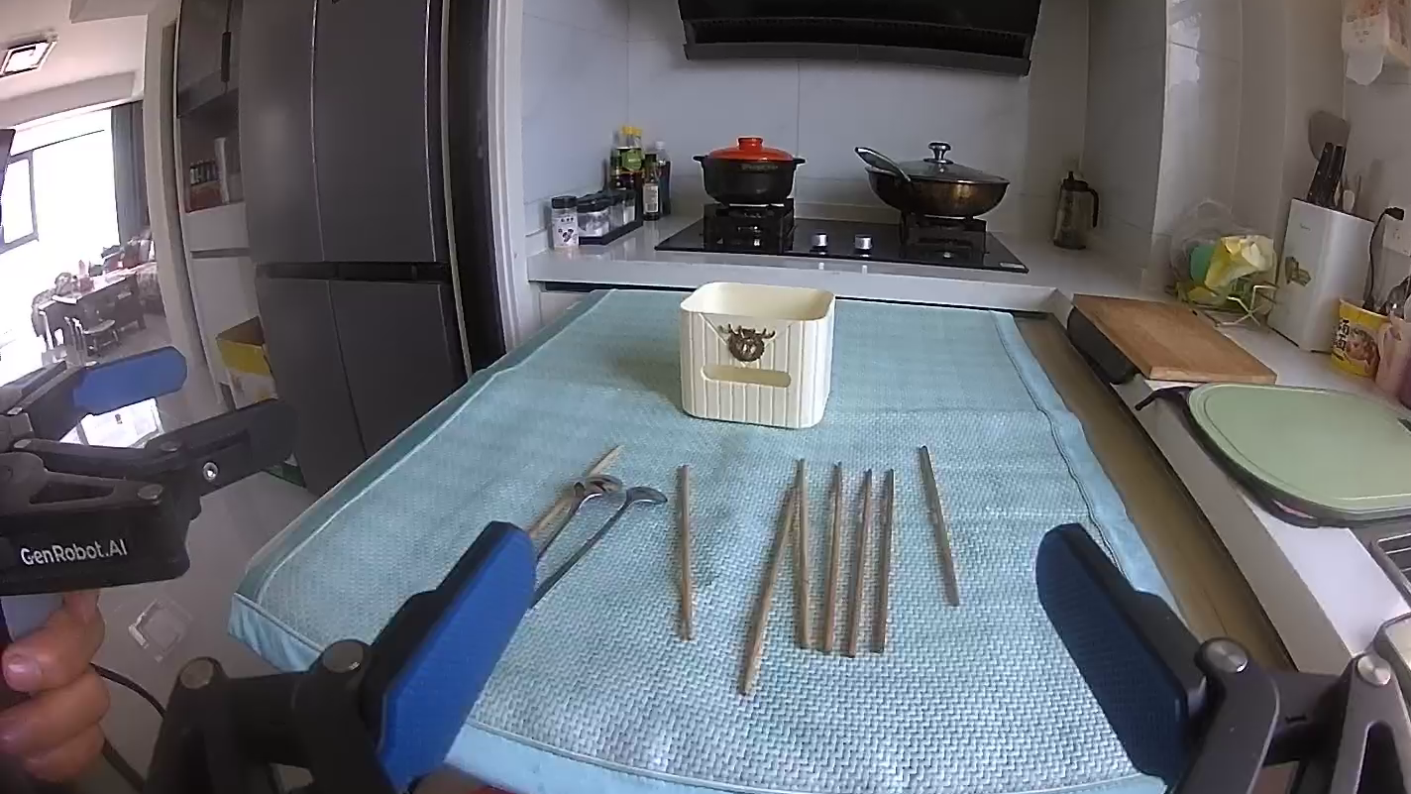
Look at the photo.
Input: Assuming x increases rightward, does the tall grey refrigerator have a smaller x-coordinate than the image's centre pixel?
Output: Yes
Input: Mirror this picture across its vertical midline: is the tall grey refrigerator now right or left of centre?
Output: Right
